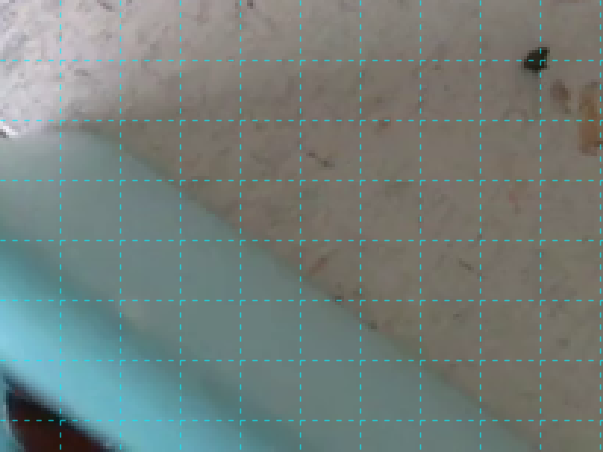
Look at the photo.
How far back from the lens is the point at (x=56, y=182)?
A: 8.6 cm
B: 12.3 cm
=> A
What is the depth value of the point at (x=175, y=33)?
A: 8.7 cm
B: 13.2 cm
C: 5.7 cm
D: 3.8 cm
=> A
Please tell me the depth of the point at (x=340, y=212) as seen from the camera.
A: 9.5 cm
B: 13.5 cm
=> A
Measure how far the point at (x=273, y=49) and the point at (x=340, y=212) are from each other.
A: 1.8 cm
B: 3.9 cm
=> A
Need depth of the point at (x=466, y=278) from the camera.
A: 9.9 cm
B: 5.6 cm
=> A
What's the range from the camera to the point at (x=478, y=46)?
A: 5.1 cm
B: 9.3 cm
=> B
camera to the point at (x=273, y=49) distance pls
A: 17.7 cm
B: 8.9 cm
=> B
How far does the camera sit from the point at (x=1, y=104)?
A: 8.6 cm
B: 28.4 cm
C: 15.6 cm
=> A
